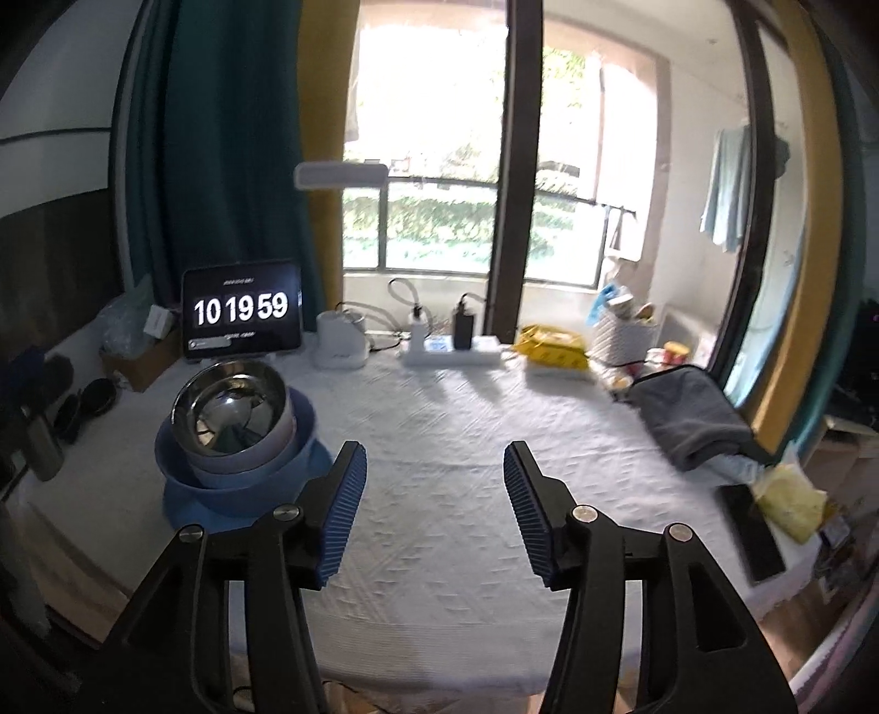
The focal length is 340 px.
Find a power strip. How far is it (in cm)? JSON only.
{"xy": [438, 353], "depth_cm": 60.3}
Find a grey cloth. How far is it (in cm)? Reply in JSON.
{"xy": [685, 410], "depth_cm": 43.5}
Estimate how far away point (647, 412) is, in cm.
46.1
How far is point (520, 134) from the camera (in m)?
0.567
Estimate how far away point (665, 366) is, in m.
0.591
